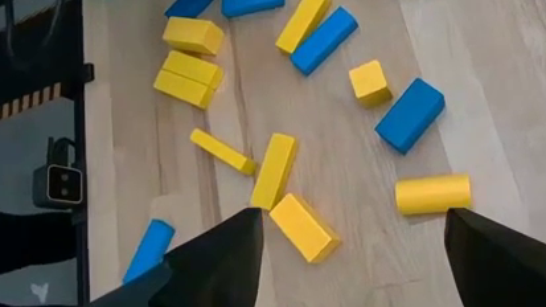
required lateral move for the short yellow block near (312, 236): Left.
fingertip plane to the short yellow block near (312, 236): 23.0 cm.
end effector approach distance the long blue block near (333, 31): 35.4 cm.
